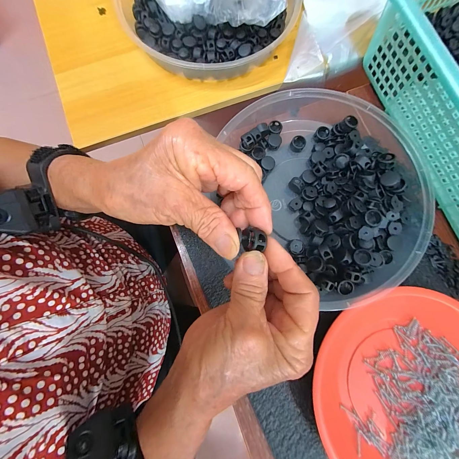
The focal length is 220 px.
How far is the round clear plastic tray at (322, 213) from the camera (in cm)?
25.0
